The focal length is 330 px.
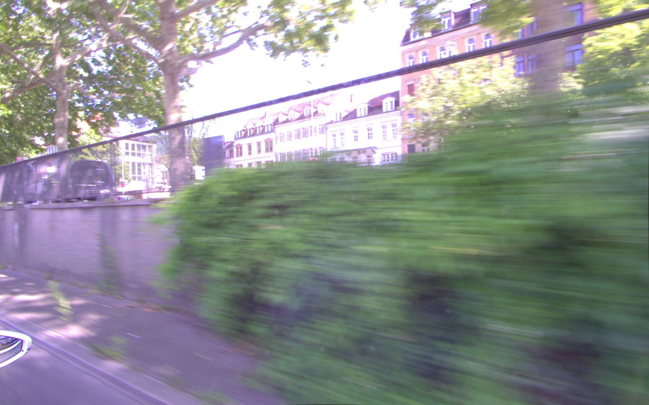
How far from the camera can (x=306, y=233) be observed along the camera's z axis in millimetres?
2649

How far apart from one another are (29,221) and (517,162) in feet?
30.1

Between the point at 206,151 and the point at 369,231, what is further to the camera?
the point at 206,151

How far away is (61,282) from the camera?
243 inches

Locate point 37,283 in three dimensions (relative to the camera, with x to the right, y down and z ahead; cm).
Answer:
(-542, 135, 626)

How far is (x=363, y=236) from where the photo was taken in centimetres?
251

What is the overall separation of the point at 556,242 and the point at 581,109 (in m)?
0.90

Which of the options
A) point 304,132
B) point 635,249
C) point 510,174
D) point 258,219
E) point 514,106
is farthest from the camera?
point 304,132

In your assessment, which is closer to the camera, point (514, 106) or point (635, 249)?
point (635, 249)

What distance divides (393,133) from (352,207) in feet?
2.64

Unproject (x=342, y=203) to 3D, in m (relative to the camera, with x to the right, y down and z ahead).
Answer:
(0.14, -0.04, 2.71)

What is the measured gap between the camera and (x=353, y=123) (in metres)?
3.11

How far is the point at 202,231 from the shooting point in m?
3.44

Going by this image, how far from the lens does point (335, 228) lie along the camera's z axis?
262cm

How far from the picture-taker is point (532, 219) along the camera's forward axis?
178 centimetres

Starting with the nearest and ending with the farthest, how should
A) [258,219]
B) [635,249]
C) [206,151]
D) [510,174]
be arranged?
[635,249] < [510,174] < [258,219] < [206,151]

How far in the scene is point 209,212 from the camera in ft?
11.4

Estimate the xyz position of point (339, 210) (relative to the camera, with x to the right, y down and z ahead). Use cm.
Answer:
(12, 1, 264)

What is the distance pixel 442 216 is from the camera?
2171mm

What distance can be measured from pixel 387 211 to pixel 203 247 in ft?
5.93

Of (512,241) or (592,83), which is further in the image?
(592,83)

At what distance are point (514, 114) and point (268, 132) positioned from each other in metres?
2.38

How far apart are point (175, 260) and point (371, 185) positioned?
2283 millimetres
